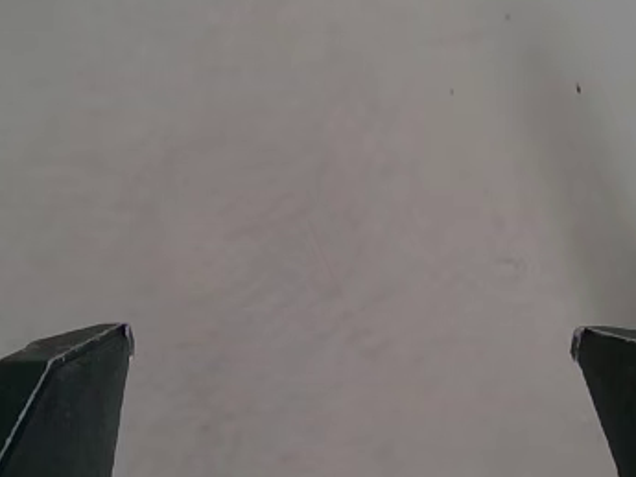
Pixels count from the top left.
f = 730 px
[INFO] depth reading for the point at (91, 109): 0.19 metres
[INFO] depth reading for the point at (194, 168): 0.19 metres
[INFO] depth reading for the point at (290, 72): 0.21 metres
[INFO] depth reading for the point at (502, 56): 0.23 metres
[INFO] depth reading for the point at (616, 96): 0.23 metres
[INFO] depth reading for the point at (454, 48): 0.22 metres
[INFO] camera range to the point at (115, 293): 0.17 metres
